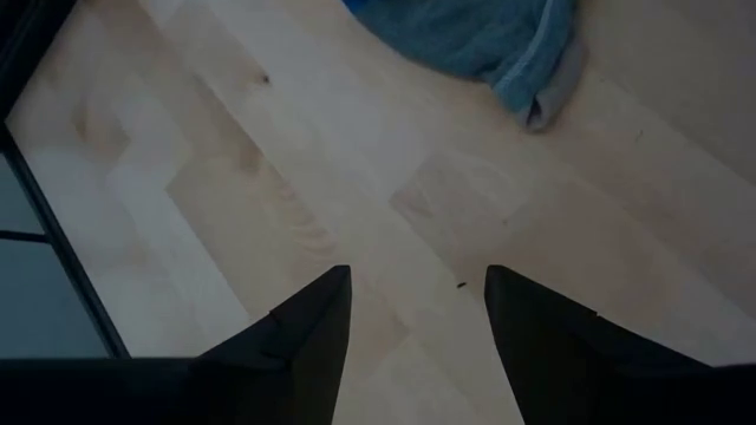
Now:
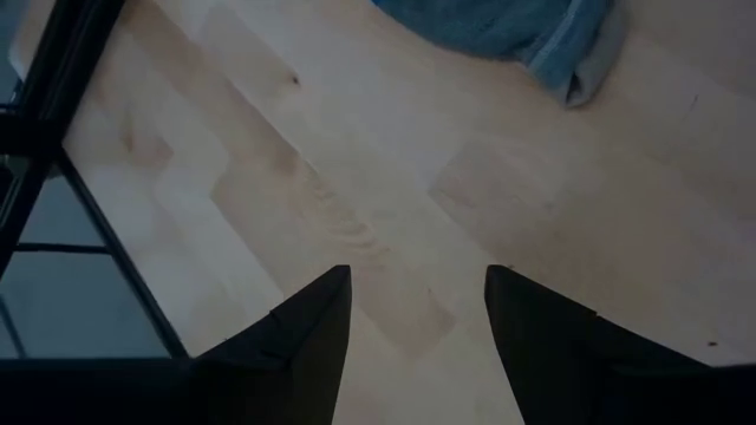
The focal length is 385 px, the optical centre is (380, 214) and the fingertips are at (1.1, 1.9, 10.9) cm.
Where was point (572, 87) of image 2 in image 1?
[533, 112]
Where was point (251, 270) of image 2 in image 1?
[205, 272]
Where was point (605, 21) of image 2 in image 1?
[565, 54]
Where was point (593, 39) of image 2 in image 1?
[554, 69]
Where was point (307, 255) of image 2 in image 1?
[265, 258]
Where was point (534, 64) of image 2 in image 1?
[498, 87]
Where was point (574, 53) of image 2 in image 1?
[536, 81]
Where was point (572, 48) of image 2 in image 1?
[534, 76]
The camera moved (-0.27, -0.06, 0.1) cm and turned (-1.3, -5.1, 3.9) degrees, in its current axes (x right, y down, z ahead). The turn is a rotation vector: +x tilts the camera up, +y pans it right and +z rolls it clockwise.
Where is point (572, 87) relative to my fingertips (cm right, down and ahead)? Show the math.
Same point in image 1: (533, 112)
Lens distortion: small
Without the rotation = (533, 112) rotated by (1.3, 5.1, -3.9) degrees = (567, 86)
Parallax in x = 567 - 572 = -5 px, too small to triangulate
Estimated depth ≈ 19.4 cm
Right of the camera ≈ 9.8 cm
Down from the camera ≈ -6.5 cm
From the fingertips = (right, down, depth) - fingertips = (9.8, -6.5, 19.4) - (1.1, 1.9, 10.9) = (8.7, -8.4, 8.5) cm
Is that point where the fingertips would close? no
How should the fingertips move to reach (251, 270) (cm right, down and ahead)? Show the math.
Same point in image 1: (205, 272)
Lens distortion: small
Without the rotation = (205, 272) rotated by (1.3, 5.1, -3.9) degrees = (249, 271)
Parallax in x = 249 - 251 = -2 px, too small to triangulate
Estimated depth ≈ 30.2 cm
Right of the camera = (x - centre x) × depth / focal length = (251 - 380) × 30.2 / 385 = -10.1 cm
Down from the camera = (y - centre y) × depth / focal length = (270 - 214) × 30.2 / 385 = 4.4 cm
From the fingertips = (right, down, depth) - fingertips = (-10.1, 4.4, 30.2) - (1.1, 1.9, 10.9) = (-11.2, 2.5, 19.3) cm
Is that point where the fingertips would close? no
